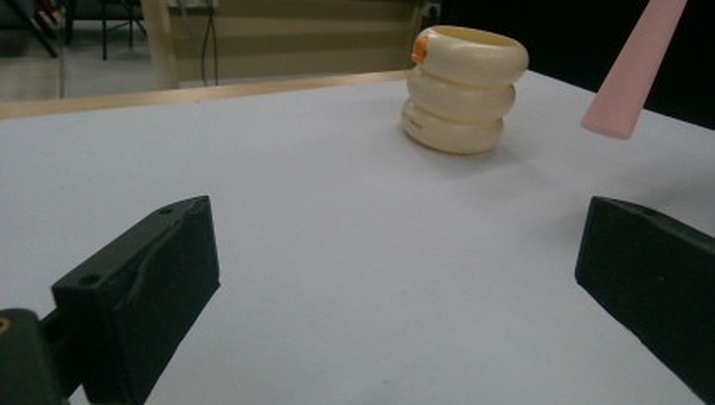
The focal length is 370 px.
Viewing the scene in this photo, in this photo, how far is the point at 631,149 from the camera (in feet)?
1.368

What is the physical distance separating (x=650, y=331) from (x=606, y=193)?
30.0cm

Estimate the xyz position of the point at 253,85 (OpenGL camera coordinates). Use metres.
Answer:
(-0.146, 0.165, -0.513)

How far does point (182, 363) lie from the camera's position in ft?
0.513

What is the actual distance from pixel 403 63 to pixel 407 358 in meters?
1.856

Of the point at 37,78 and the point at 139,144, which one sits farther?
the point at 37,78

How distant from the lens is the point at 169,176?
0.270 m

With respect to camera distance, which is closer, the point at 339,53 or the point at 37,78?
the point at 339,53

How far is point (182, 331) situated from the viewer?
0.076m

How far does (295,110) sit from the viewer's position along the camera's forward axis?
15.66 inches

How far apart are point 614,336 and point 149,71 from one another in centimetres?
286.2

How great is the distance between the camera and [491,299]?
0.207 meters

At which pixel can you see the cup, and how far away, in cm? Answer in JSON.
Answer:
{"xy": [462, 88], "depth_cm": 31.5}

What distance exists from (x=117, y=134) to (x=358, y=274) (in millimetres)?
251

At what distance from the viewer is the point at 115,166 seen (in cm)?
27.3

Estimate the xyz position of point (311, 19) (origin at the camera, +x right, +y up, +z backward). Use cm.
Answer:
(-19.3, 76.1, -151.4)

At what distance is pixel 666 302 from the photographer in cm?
7.2

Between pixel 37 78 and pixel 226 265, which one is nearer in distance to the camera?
pixel 226 265
